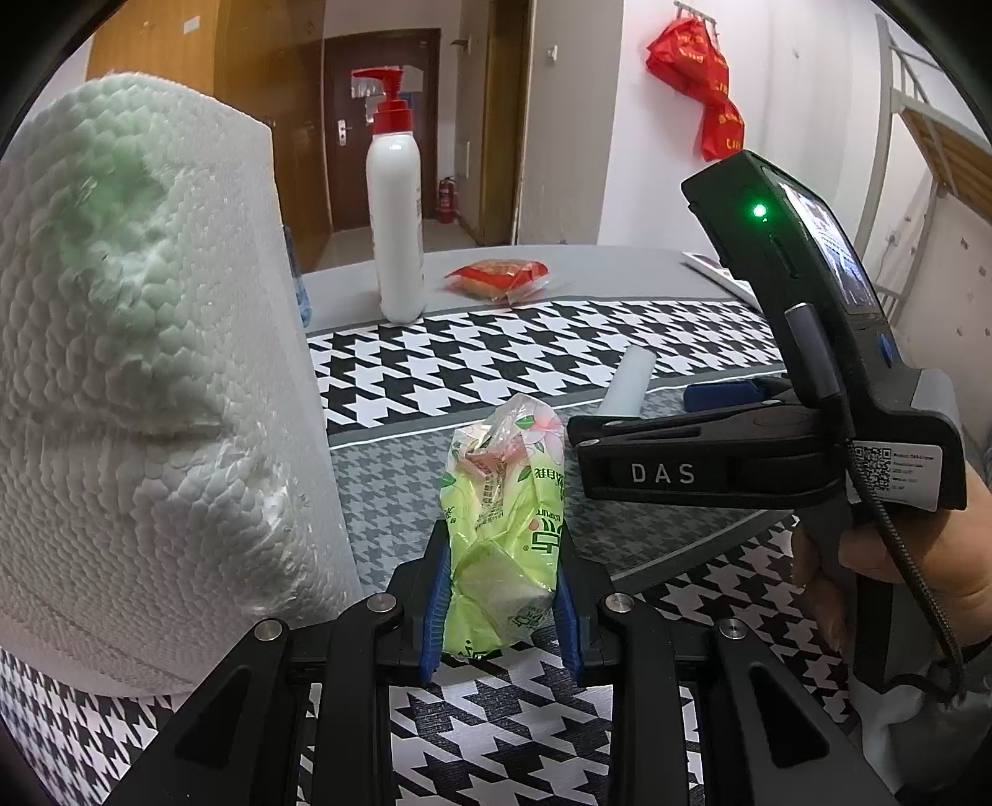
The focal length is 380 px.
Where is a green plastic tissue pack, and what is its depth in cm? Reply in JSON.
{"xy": [504, 469], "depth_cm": 11.9}
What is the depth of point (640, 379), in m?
0.225
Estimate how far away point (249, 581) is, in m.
0.055
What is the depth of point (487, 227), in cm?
250.1
